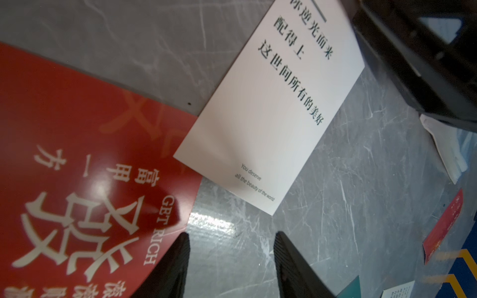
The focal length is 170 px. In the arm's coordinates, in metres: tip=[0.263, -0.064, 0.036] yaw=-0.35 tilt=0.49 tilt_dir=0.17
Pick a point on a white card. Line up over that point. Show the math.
White card: at (250, 141)
Where the gripper would land: (219, 216)
Gap right in the picture ~ 0.022 m
Gap up in the picture ~ 0.048 m
Picture right, in the arm's axes = (cos(yaw), sin(yaw)) = (cos(-0.35), sin(-0.35)) = (0.939, -0.343)
Picture up, in the arm's axes = (-sin(yaw), cos(yaw)) = (0.343, 0.939)
Move = gap right * picture right + gap up * picture up = 0.022 * (0.939, -0.343) + 0.048 * (0.343, 0.939) = (0.037, 0.038) m
Target = tip + move = (0.263, -0.064) + (0.037, 0.038) = (0.300, -0.026) m
Distance to move = sqrt(0.037**2 + 0.038**2) = 0.053 m
Lined up before the move (within 0.02 m)? 0.053 >= 0.02, so no
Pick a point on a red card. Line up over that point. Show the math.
Red card: at (98, 191)
Where the gripper would land: (219, 216)
Gap right in the picture ~ -0.064 m
Gap up in the picture ~ 0.031 m
Picture right, in the arm's axes = (cos(yaw), sin(yaw)) = (cos(-0.35), sin(-0.35)) = (0.939, -0.343)
Picture up, in the arm's axes = (-sin(yaw), cos(yaw)) = (0.343, 0.939)
Move = gap right * picture right + gap up * picture up = -0.064 * (0.939, -0.343) + 0.031 * (0.343, 0.939) = (-0.049, 0.051) m
Target = tip + move = (0.263, -0.064) + (-0.049, 0.051) = (0.214, -0.013) m
Distance to move = sqrt((-0.049)**2 + 0.051**2) = 0.071 m
Lined up before the move (within 0.02 m)? 0.071 >= 0.02, so no
